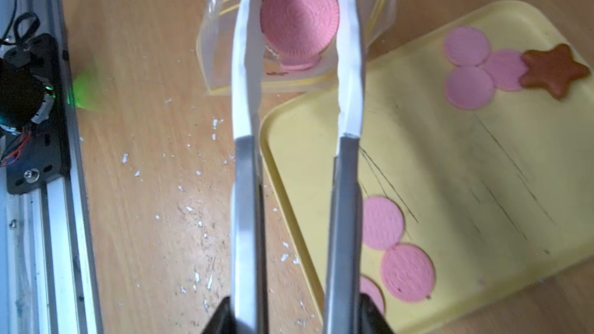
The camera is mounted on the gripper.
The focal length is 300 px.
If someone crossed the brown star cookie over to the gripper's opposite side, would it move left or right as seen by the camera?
left

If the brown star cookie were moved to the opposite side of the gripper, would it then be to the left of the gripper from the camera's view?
yes

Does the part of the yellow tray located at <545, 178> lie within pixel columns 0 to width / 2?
no

